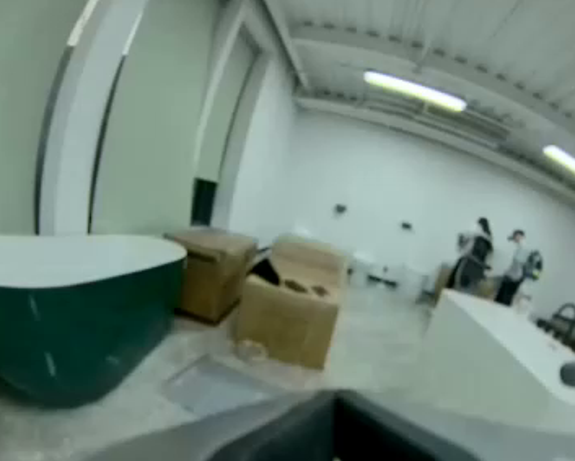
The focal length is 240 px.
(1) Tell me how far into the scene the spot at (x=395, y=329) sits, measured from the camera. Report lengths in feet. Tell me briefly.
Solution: I'd estimate 6.7 feet.
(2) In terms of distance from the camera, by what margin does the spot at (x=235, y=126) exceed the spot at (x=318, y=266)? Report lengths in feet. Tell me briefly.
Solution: by 3.5 feet
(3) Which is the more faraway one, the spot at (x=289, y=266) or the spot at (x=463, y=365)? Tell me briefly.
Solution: The spot at (x=289, y=266), by depth.
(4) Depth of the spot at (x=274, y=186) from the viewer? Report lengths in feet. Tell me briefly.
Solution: 12.6 feet from the camera.
